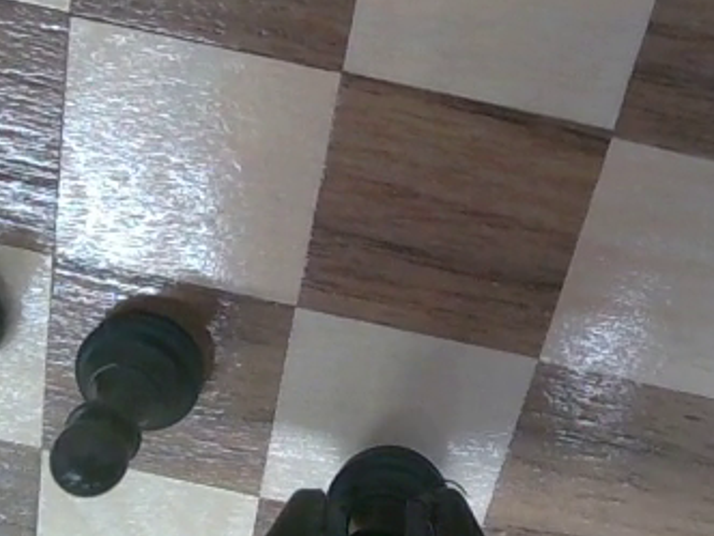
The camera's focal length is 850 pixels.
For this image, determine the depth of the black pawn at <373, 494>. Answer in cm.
Depth: 9.8 centimeters.

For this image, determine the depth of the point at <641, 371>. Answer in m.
That's 0.104 meters.

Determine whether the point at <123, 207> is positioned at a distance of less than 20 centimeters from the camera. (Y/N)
Y.

